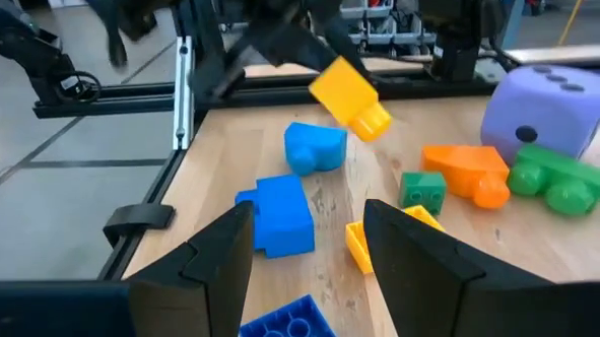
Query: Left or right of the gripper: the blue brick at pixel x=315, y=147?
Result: right
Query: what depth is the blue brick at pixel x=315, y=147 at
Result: 12.9 inches
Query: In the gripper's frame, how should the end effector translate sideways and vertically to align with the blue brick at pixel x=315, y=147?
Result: right 1.1 inches, down 2.0 inches
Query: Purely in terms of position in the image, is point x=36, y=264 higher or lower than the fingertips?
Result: lower
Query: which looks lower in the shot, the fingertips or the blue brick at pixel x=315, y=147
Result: the fingertips
